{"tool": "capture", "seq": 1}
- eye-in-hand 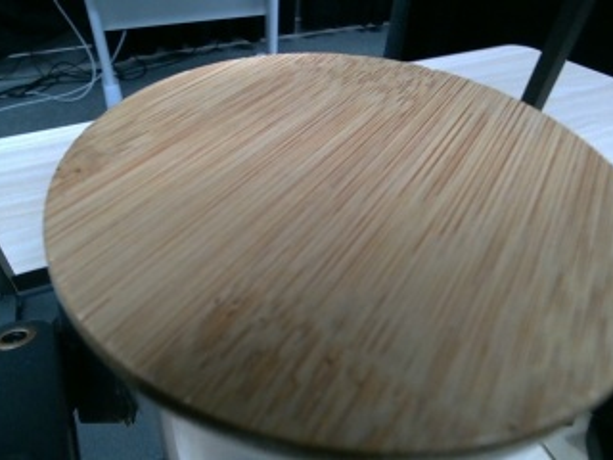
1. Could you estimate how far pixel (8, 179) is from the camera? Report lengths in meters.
Approximately 0.26m
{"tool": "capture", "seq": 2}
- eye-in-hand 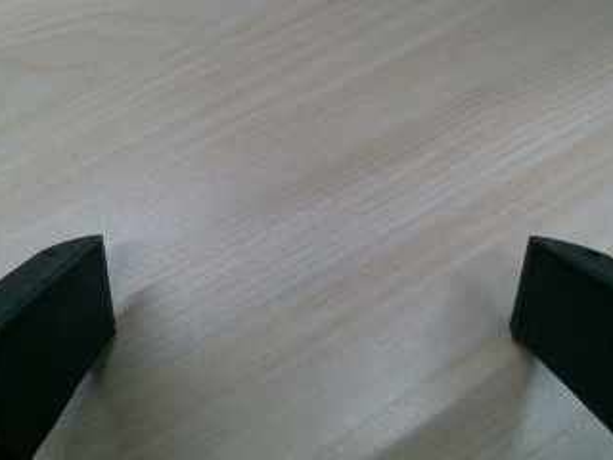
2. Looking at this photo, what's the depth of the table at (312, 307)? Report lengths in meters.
Approximately 0.10m
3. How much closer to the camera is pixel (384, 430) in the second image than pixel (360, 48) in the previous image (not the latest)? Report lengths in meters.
2.18m
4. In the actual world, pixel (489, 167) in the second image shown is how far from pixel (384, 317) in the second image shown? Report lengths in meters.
Approximately 0.06m
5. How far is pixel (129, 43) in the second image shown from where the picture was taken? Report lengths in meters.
Approximately 0.14m
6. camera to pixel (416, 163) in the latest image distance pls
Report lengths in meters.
Approximately 0.12m
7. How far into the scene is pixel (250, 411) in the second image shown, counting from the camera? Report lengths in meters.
Approximately 0.09m
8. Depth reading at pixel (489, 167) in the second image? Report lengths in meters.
Approximately 0.12m
